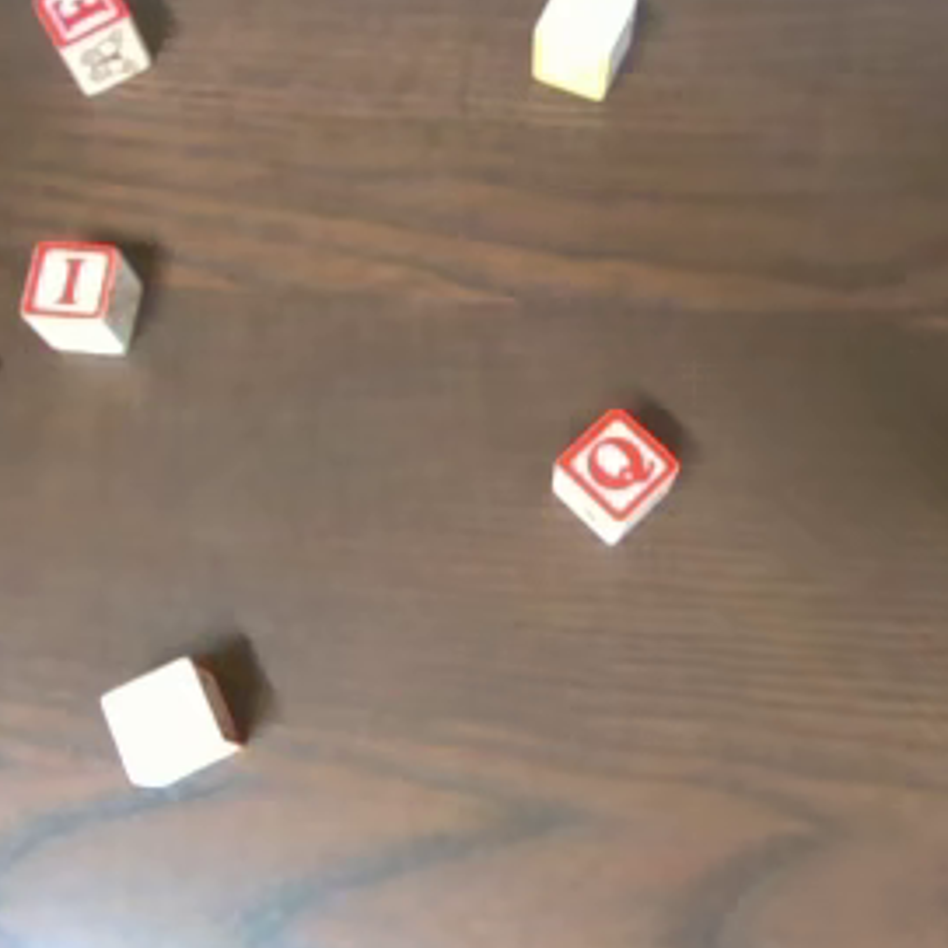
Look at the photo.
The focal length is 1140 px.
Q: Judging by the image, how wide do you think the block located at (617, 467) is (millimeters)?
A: 36
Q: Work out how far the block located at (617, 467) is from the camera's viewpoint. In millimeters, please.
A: 373
